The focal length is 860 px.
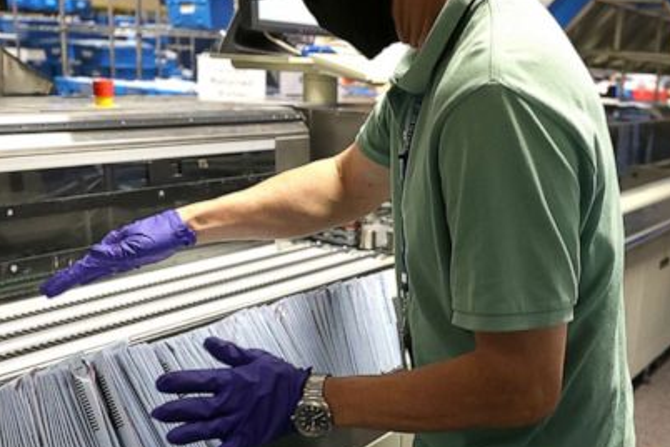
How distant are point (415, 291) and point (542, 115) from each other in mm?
291

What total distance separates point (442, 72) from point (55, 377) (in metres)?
0.58

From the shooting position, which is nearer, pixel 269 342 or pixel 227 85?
pixel 269 342

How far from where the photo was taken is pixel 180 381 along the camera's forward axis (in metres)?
1.06

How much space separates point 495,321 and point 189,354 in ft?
1.56

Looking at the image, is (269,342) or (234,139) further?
(234,139)

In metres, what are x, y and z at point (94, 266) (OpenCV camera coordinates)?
(-0.39, 0.08, 1.53)

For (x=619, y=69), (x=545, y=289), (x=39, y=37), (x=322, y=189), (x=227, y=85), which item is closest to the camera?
(x=545, y=289)

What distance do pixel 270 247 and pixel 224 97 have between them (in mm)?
1079

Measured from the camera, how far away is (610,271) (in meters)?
1.06

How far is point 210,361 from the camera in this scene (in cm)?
122

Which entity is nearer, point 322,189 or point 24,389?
point 24,389

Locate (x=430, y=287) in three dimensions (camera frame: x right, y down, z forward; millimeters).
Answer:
(121, 80, 1063)

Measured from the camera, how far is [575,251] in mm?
941

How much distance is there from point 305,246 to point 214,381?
894 millimetres

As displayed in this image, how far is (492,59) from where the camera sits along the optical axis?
943 millimetres

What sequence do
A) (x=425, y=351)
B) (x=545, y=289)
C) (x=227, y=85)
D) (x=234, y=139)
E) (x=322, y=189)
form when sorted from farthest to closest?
(x=227, y=85) > (x=234, y=139) > (x=322, y=189) > (x=425, y=351) > (x=545, y=289)

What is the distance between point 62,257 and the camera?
177cm

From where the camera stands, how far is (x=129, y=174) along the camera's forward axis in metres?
1.89

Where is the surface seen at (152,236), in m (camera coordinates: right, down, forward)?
(-0.30, 0.03, 1.53)

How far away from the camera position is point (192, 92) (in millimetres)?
5666

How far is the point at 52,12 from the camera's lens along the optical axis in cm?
967

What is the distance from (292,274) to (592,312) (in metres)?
0.76
